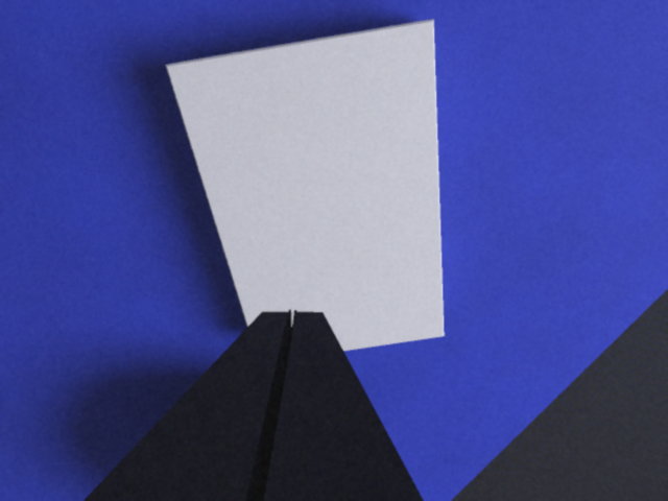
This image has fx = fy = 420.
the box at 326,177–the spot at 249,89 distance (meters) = 0.057
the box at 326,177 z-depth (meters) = 0.221
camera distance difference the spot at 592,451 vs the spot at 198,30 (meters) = 1.244
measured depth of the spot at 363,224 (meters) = 0.235
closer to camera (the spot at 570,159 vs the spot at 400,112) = spot at 400,112
